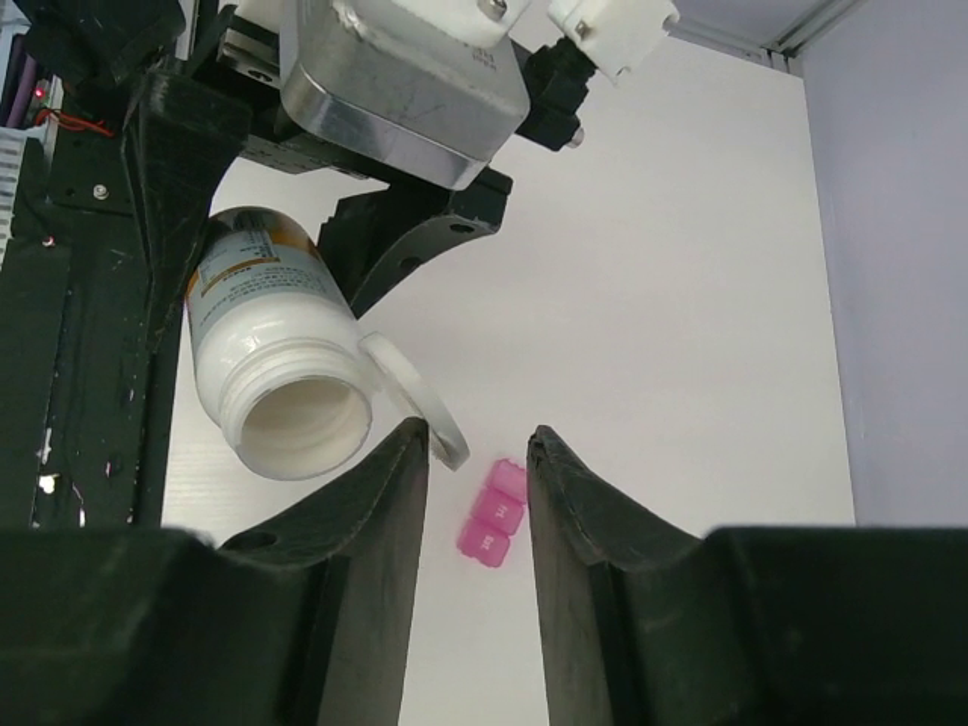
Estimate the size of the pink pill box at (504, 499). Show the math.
True size ≈ 8.3 cm
Edge pixels: (477, 559), (519, 467)
Size in pixels = √((519 - 477)² + (559 - 467)²) = 101 px
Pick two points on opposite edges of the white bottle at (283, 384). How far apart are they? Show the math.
True size ≈ 4.8 cm
Edge pixels: (224, 432), (357, 325)
Size in pixels = √((357 - 224)² + (432 - 325)²) = 171 px
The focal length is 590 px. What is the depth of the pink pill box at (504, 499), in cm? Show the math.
Depth = focal length · true size / size in pixels = 590 · 8.3 / 101 = 48.5 cm
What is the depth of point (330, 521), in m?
0.083
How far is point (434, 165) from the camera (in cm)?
12.1
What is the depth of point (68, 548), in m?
0.034
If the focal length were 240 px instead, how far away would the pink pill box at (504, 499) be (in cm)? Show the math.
Depth = focal length · true size / size in pixels = 240 · 8.3 / 101 = 19.7 cm
